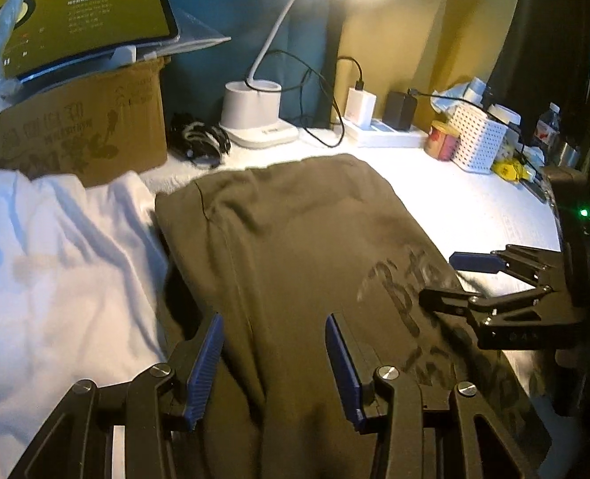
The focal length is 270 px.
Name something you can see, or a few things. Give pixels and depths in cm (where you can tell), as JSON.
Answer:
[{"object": "power strip", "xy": [383, 131], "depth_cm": 40.2}, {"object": "olive-brown garment", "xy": [303, 268], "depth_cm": 19.4}, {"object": "white garment", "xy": [32, 277]}, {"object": "tablet", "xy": [64, 15]}, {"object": "red tin", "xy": [440, 140], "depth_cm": 40.6}, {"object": "white textured table cover", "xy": [477, 205], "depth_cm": 33.9}]

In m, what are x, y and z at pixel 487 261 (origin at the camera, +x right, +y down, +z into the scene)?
(0.183, 0.018, 0.212)

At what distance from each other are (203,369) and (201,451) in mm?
56

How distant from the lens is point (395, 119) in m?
0.411

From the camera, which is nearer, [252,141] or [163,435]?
[163,435]

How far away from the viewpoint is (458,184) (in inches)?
14.75

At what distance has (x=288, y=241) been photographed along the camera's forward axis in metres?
0.212

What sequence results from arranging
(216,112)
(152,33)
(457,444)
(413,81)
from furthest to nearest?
(413,81)
(216,112)
(152,33)
(457,444)

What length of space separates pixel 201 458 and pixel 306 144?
1.215 feet

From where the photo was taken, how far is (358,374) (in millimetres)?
76

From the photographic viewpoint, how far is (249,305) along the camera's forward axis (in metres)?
0.147

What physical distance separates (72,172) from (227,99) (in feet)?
0.717

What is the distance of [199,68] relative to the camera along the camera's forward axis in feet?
0.991

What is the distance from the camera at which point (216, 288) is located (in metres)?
0.142

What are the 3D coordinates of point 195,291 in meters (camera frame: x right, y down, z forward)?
(-0.052, 0.027, 0.136)

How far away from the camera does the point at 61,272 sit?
0.438 ft

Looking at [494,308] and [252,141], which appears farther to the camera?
[252,141]

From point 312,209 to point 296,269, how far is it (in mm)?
72
